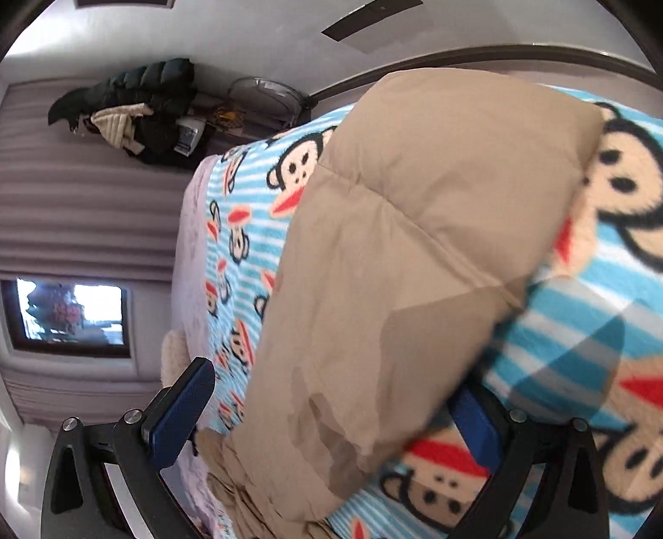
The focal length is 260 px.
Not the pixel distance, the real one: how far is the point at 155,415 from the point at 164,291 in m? 1.84
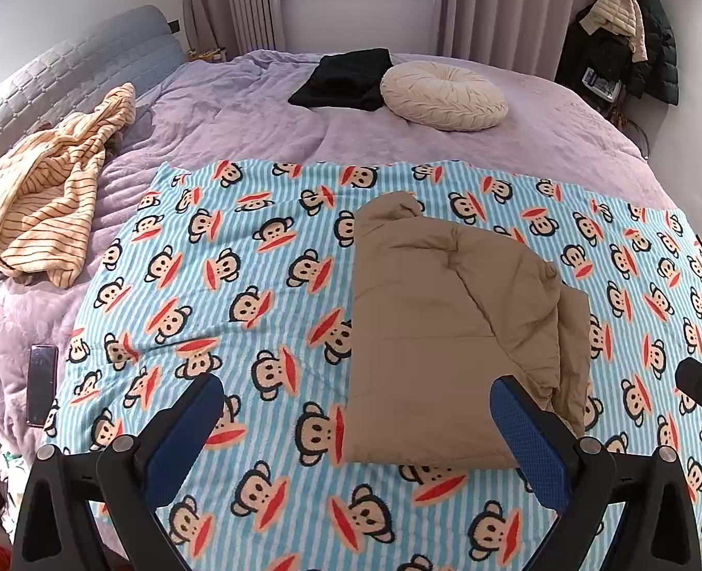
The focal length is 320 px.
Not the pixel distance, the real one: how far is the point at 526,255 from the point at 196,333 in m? 0.46
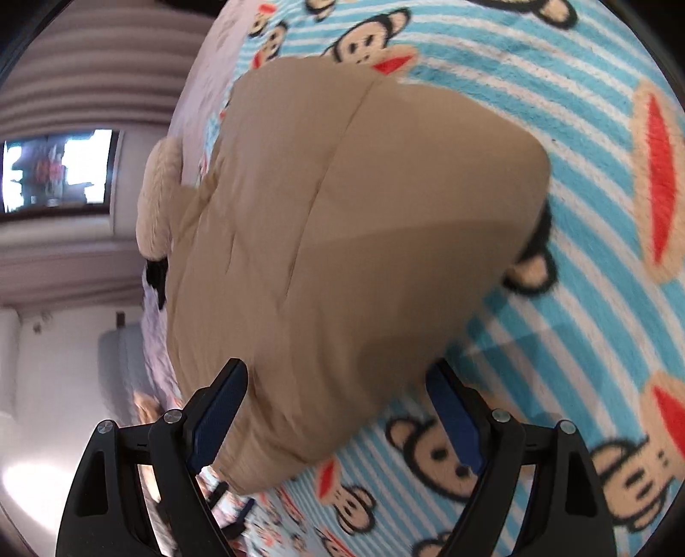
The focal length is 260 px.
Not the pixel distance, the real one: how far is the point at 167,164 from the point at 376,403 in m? 0.71
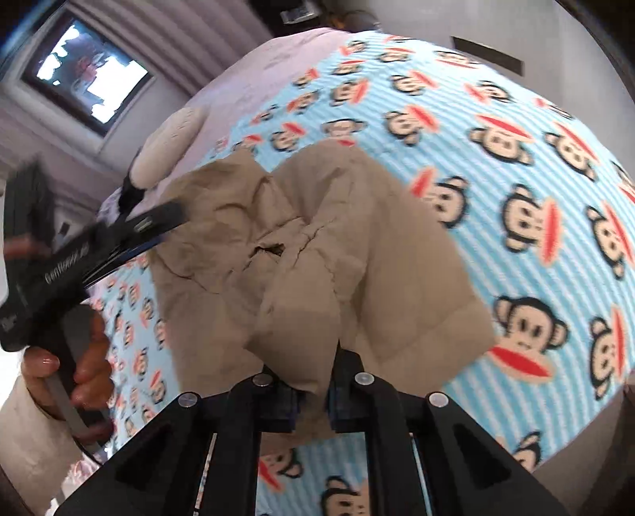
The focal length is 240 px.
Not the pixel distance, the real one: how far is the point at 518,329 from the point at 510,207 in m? 0.12
